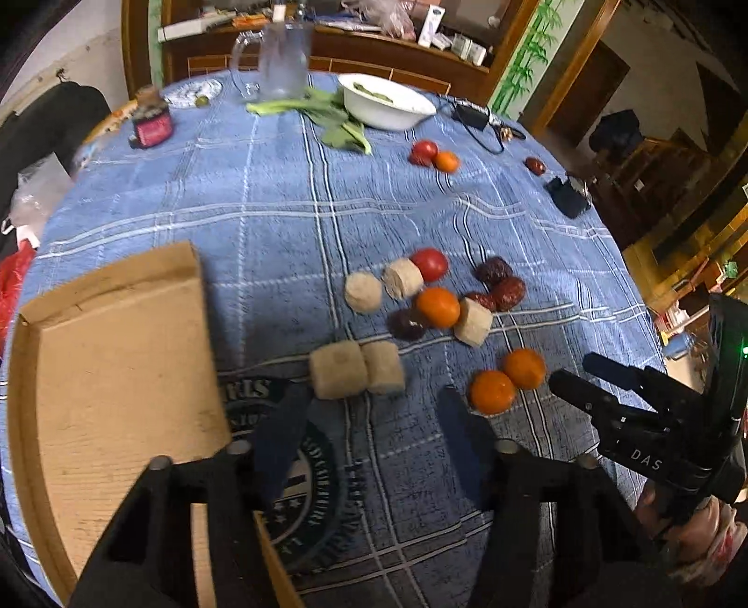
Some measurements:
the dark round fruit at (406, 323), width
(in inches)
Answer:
Approx. 1.2 in
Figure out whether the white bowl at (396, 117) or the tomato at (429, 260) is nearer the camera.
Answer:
The tomato
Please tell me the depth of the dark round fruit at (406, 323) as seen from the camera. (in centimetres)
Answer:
Approx. 20.1 cm
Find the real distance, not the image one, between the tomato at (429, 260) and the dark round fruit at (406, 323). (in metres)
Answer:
Approx. 0.061 m
